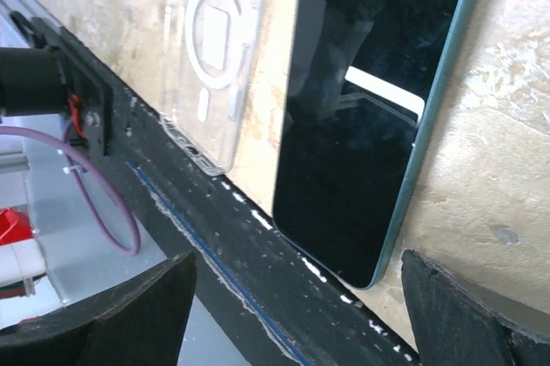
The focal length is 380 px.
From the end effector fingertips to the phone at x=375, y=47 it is 3.6 inches.
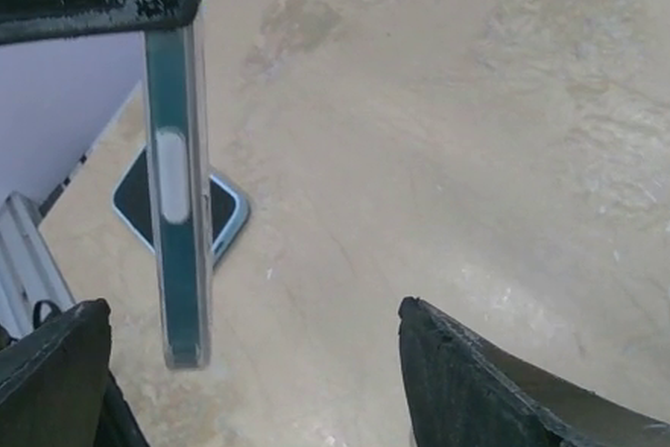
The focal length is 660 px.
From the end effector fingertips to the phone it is 12.8 inches.
